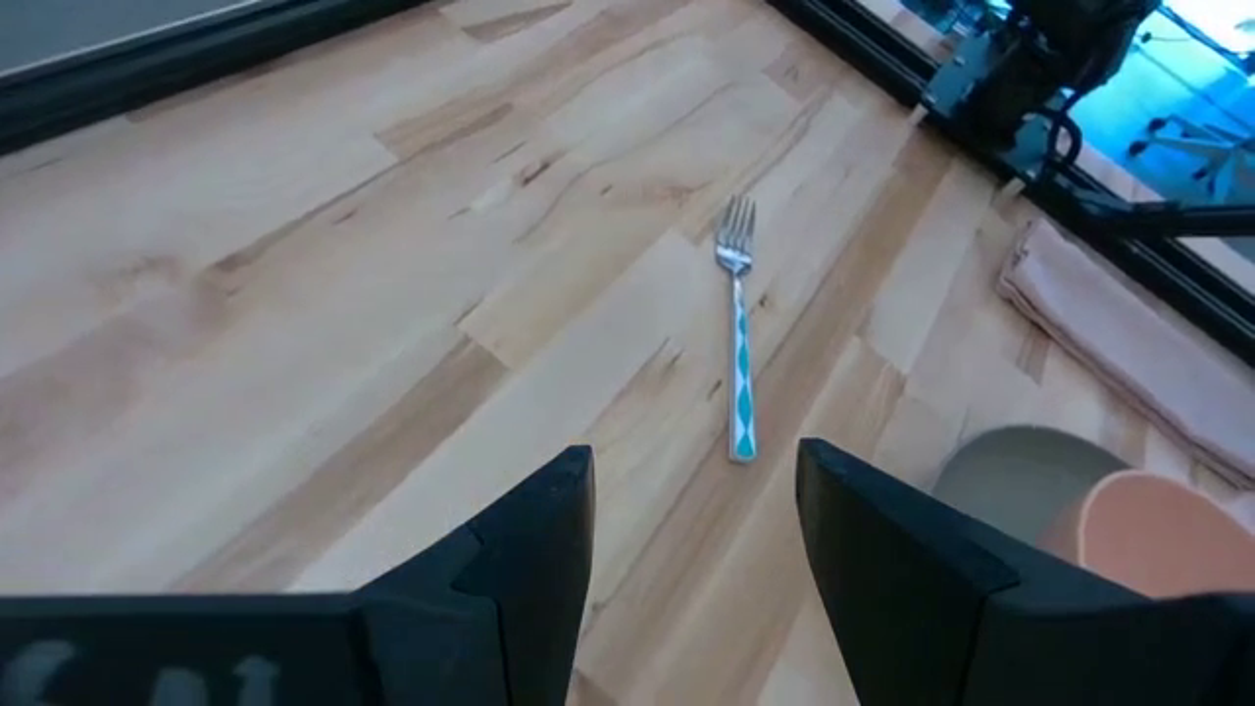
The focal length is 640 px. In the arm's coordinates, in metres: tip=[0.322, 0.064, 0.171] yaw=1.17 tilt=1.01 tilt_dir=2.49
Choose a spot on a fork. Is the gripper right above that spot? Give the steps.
Fork: pixel (734, 234)
Where the gripper would land: (494, 652)
Gap right in the image ≈ 0.121 m
Gap up in the image ≈ 0.257 m
Image right, in the arm's axes = (cos(yaw), sin(yaw)) = (cos(1.17), sin(1.17)) = (0.390, 0.921)
Image up, in the arm's axes = (-sin(yaw), cos(yaw)) = (-0.921, 0.390)
Move = gap right × image right + gap up × image up = 0.121 × (0.390, 0.921) + 0.257 × (-0.921, 0.390) = (-0.190, 0.212) m
Target = tip + move = (0.322, 0.064) + (-0.190, 0.212) = (0.132, 0.276) m
Length of the move = √((-0.190)² + 0.212²) = 0.285 m
Lined up (within 0.02 m)? 0.285 ≥ 0.02, so no
